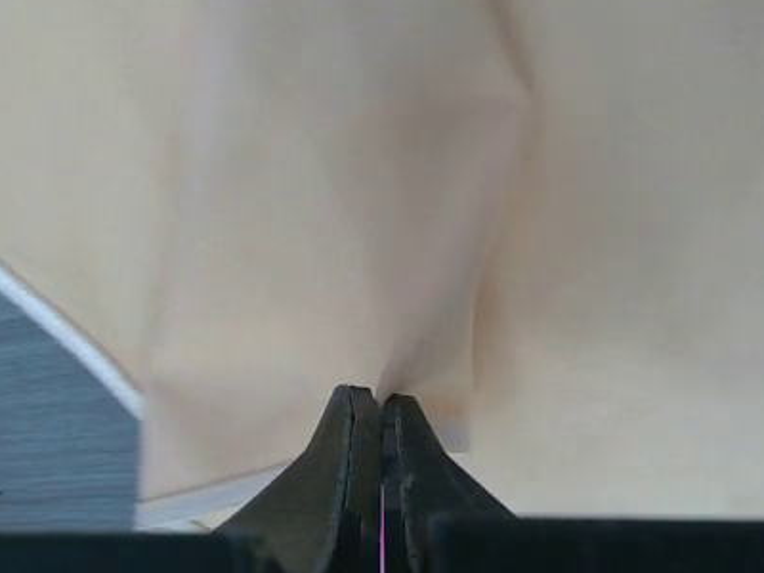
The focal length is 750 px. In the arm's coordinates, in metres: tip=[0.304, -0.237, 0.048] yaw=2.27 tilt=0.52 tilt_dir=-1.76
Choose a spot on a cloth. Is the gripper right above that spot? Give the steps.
Cloth: pixel (598, 155)
Going straight down, the gripper lands at: (411, 358)
Offset right in the image ≈ 0.034 m
Offset up in the image ≈ 0.046 m
Image right, in the arm's axes = (cos(yaw), sin(yaw)) = (cos(2.27), sin(2.27)) = (-0.644, 0.765)
Image up, in the arm's axes = (-sin(yaw), cos(yaw)) = (-0.765, -0.644)
Move = offset right * image right + offset up * image up = 0.034 * (-0.644, 0.765) + 0.046 * (-0.765, -0.644) = (-0.057, -0.004) m
New position = tip + move = (0.304, -0.237) + (-0.057, -0.004) = (0.247, -0.241) m
Length of the move = sqrt((-0.057)^2 + (-0.004)^2) = 0.057 m
Lined up (within 0.02 m)? 0.057 >= 0.02, so no
